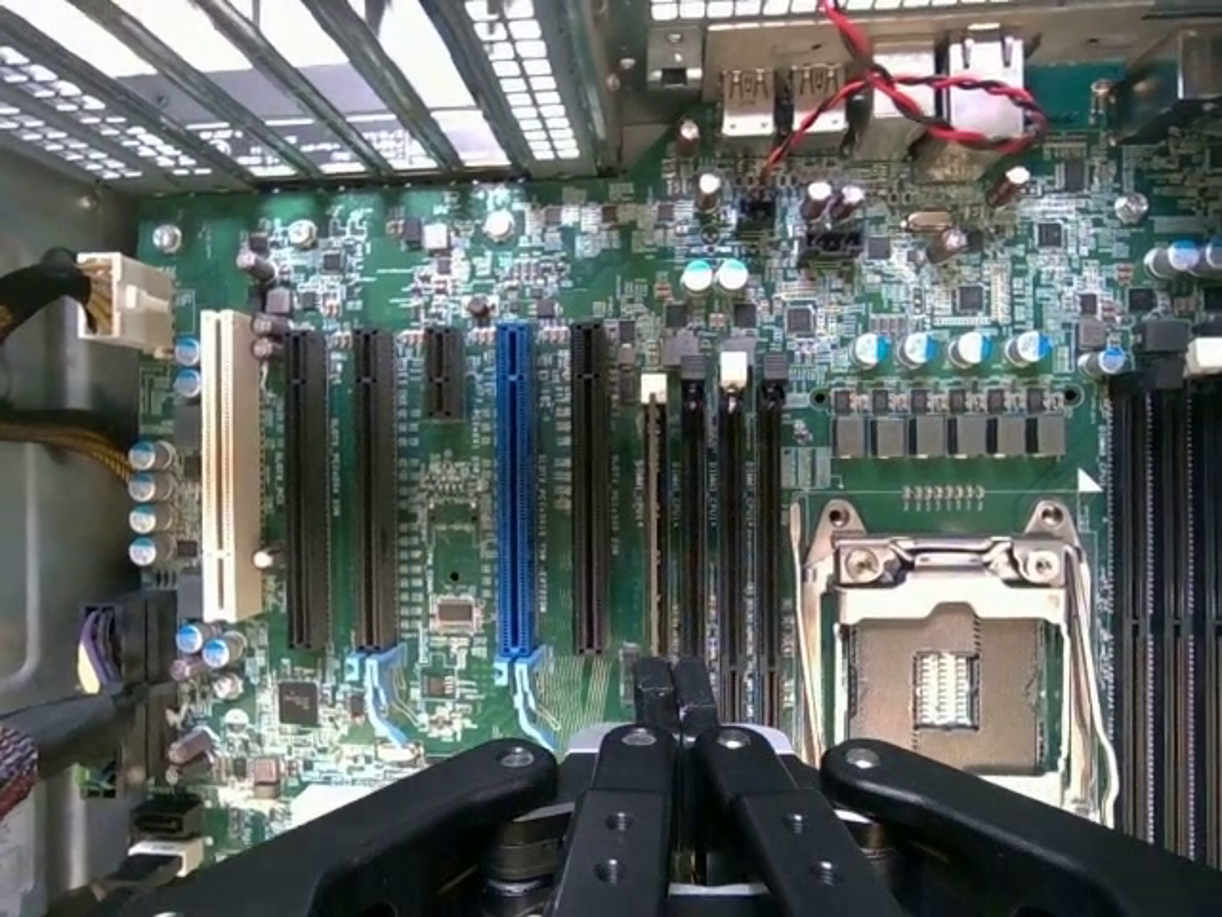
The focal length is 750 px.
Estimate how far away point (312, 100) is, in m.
0.168
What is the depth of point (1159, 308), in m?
0.198
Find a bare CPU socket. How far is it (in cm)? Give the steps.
Position in the image: (949, 669)
Endpoints: (837, 637), (1064, 643)
Apparent span = √((1064 - 837)² + (643 - 637)²) = 227 px
True span ≈ 6.0 cm
Distance = focal length · true span / apparent span = 750 · 6.0 / 227 = 19.8 cm
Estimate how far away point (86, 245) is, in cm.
21.2
